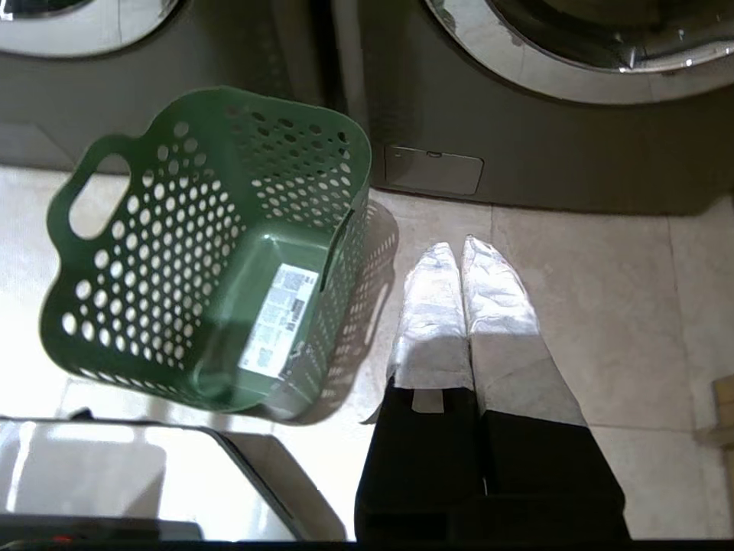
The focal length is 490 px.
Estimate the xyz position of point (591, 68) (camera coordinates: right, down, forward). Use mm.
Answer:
(267, -247, 566)

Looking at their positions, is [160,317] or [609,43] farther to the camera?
[160,317]

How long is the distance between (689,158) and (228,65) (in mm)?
691

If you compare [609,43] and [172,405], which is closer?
[609,43]

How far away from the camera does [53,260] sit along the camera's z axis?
0.956m

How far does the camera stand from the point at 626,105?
0.615 metres

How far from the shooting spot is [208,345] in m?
0.844

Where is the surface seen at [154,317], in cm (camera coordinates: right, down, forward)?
(-29.1, 5.8, 72.1)

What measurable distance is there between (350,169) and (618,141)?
0.398 meters

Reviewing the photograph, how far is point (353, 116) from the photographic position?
2.533 ft

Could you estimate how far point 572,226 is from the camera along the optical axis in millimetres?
898

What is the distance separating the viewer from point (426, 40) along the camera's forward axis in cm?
60.2

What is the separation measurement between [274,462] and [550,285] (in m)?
0.543

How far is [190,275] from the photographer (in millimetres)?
790

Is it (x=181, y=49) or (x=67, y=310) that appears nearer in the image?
(x=67, y=310)

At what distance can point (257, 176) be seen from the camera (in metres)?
0.809

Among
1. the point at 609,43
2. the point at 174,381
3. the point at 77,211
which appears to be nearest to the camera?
the point at 609,43

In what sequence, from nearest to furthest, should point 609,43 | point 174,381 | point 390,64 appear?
1. point 609,43
2. point 390,64
3. point 174,381

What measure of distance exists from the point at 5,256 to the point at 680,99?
1132mm

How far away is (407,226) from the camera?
919 millimetres

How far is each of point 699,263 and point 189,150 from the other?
2.840ft

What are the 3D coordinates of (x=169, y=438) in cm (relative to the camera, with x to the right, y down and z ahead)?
(-20.8, 17.3, 55.1)

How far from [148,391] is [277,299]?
0.284 metres
